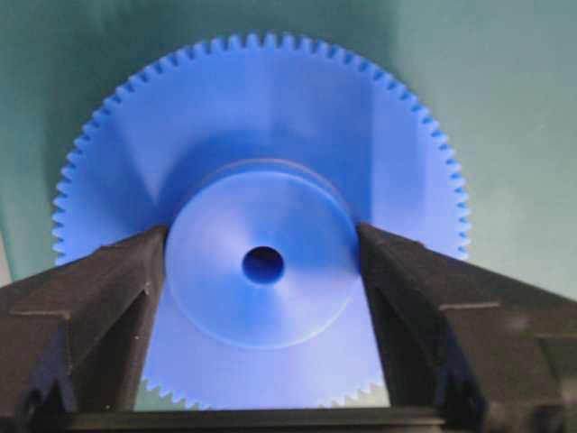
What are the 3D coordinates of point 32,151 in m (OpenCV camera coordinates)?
(-0.074, -0.019, 0.173)

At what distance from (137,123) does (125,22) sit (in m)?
0.029

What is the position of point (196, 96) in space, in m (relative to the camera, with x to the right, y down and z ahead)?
(-0.022, -0.031, 0.154)

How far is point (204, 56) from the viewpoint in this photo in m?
0.151

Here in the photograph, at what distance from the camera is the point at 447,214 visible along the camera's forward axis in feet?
0.552

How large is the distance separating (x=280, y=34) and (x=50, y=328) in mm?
104

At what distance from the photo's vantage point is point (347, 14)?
0.160 m

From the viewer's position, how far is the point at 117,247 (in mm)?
141

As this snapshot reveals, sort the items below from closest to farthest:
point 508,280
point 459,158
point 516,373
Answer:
point 516,373, point 508,280, point 459,158

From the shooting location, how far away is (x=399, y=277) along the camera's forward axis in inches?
4.84

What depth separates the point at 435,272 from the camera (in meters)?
0.114

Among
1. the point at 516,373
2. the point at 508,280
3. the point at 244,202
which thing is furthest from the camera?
the point at 244,202

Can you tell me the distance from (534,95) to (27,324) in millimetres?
150

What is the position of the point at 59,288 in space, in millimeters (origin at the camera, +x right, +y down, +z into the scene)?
(-43, 15, 112)

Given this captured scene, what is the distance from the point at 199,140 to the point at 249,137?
0.014 m

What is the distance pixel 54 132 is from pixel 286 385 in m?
0.105

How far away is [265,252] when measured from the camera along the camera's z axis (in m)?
0.171

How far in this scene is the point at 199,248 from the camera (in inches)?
6.18

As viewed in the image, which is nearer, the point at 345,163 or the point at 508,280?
the point at 508,280

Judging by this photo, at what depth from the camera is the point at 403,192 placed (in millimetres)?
165

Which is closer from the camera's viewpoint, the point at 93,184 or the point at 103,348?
the point at 103,348

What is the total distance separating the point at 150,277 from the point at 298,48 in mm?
73
